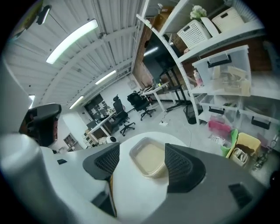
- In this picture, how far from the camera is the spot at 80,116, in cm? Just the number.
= 369.3
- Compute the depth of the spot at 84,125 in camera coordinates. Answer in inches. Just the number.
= 144.7
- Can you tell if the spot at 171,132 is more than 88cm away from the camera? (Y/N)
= Y.
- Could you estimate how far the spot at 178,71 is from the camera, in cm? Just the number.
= 136.1
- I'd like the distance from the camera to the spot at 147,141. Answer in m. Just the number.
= 0.297
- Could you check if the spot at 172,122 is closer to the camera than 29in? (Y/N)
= N.
